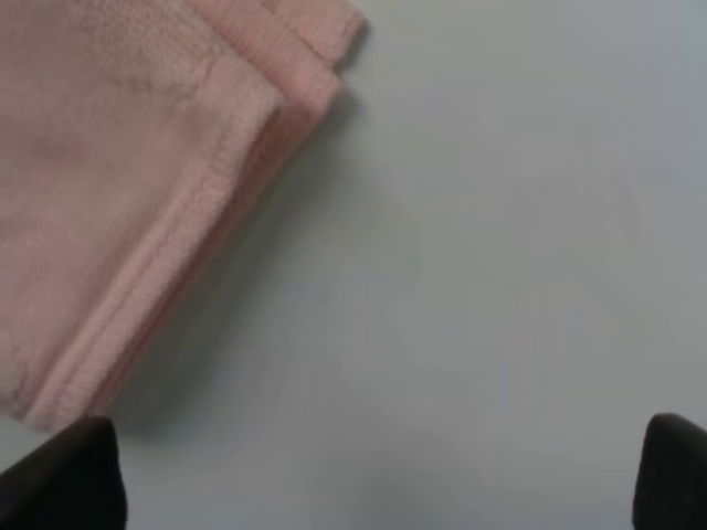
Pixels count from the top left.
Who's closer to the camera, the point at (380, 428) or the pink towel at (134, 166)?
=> pink towel at (134, 166)
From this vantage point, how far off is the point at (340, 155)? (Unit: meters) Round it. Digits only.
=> 0.18
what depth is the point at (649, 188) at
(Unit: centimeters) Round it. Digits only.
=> 19
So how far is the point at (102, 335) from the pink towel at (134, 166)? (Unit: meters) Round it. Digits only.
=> 0.04
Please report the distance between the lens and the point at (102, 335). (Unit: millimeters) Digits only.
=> 158
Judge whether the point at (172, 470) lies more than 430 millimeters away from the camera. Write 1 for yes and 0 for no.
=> 0
